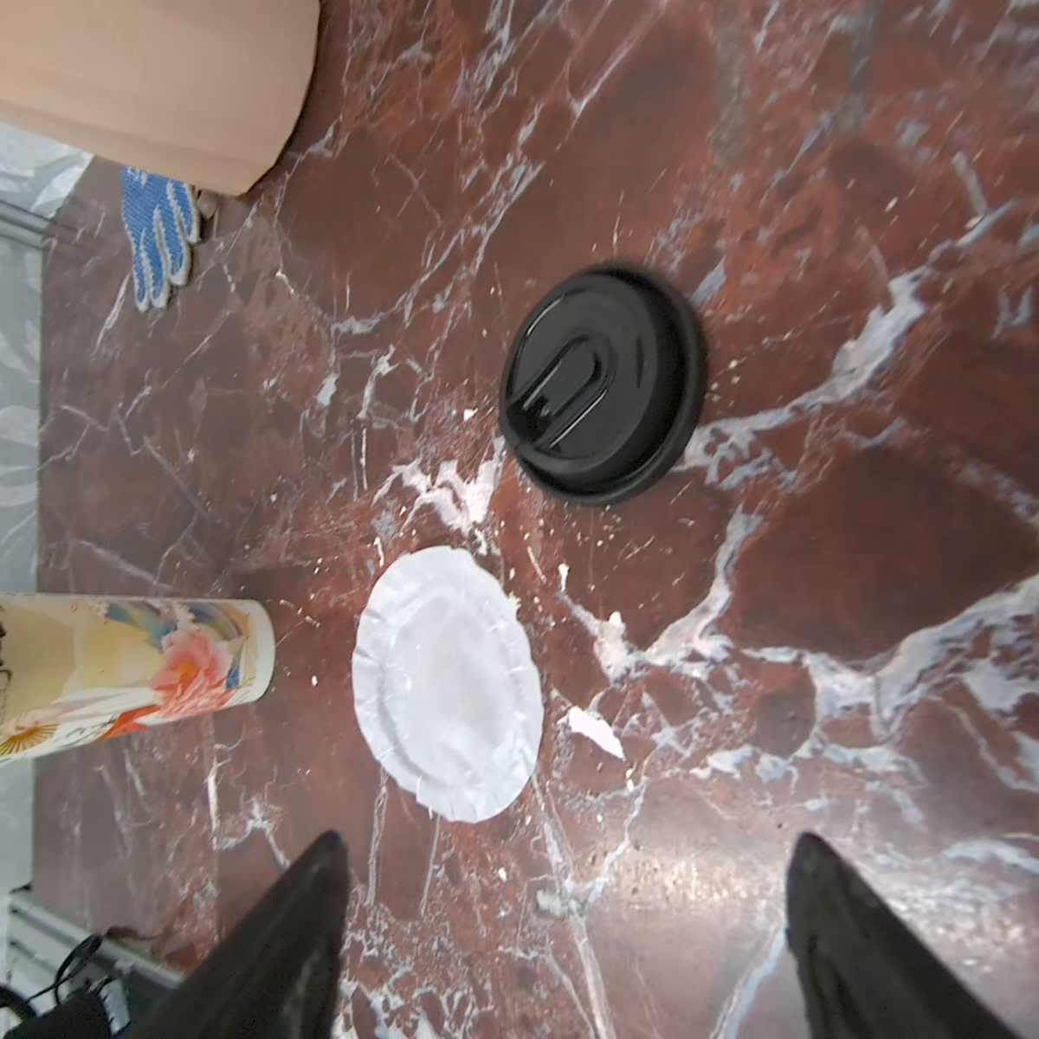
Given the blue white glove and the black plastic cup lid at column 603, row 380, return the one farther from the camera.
the blue white glove
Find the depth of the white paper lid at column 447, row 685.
26.8 cm
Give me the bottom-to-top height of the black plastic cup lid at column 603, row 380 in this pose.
2.1 cm
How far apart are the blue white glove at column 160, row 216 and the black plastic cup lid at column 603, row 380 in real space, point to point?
48.3 cm
